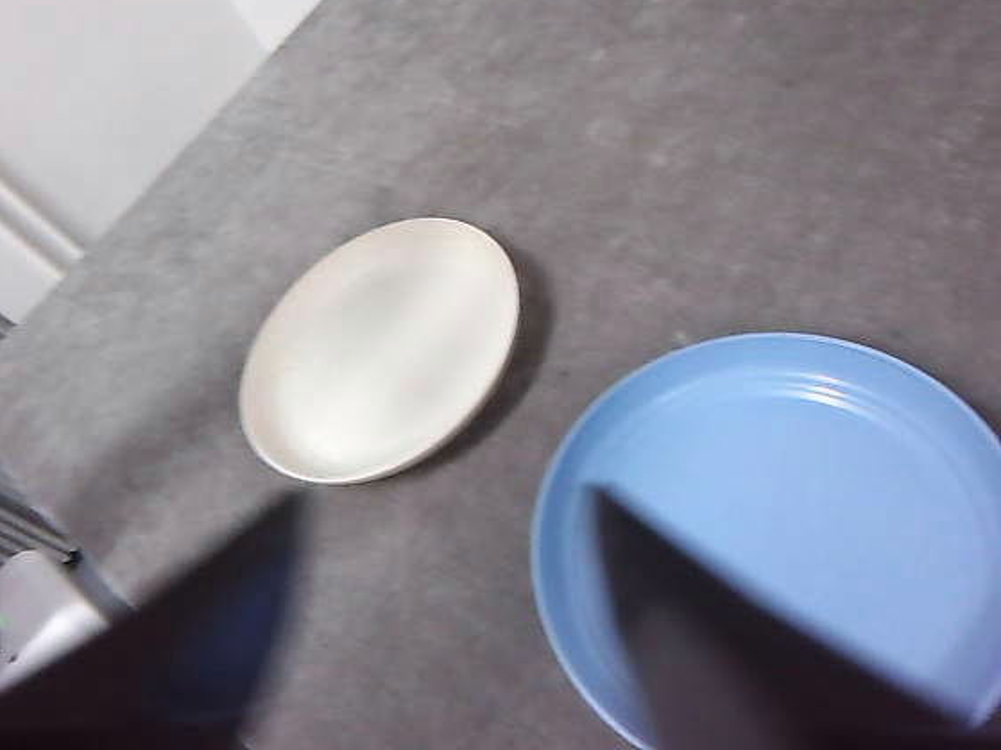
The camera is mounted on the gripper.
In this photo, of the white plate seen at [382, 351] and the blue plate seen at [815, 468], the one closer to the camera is the blue plate.
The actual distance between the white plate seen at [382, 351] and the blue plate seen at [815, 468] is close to 0.27 m.
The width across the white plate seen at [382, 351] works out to 0.19 m.
